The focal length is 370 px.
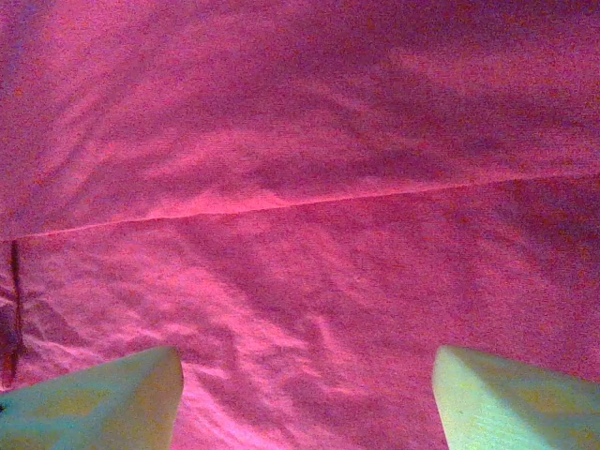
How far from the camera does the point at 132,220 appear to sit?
0.20 m

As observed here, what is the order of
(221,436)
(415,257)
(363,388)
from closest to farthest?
(415,257) → (363,388) → (221,436)

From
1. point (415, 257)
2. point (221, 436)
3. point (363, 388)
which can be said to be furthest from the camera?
point (221, 436)

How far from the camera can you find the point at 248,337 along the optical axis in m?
0.18

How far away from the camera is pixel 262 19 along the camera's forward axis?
0.14 meters

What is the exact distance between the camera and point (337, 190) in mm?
141

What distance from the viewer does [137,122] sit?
177 millimetres

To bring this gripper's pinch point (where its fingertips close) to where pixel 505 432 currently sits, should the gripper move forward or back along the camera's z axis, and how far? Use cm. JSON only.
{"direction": "back", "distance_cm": 3.1}

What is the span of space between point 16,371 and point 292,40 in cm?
33.3

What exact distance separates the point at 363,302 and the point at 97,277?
0.17 metres

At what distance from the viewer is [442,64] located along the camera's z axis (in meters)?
0.11

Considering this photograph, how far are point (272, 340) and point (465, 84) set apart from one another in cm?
13.2

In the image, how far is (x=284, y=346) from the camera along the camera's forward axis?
171 millimetres

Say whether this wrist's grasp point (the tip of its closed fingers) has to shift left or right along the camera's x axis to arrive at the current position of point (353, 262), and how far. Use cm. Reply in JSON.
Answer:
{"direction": "right", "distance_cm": 1.9}

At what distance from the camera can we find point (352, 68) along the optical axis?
0.413 ft

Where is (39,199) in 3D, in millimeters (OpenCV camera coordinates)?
(-164, -18, 227)

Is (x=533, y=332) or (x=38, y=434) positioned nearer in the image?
(x=38, y=434)

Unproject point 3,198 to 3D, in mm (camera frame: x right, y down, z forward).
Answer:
(-201, -21, 245)

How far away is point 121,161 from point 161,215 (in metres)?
0.04

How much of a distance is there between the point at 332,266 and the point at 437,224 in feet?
0.15

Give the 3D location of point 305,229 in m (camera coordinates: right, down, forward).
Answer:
(0.002, 0.000, 0.152)

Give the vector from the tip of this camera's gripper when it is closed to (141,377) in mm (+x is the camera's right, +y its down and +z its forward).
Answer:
(-34, -5, -20)

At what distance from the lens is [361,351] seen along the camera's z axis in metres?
0.15

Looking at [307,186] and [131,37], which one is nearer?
[307,186]

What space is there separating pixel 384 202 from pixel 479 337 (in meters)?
0.06

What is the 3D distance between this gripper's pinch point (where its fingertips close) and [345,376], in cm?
7.6
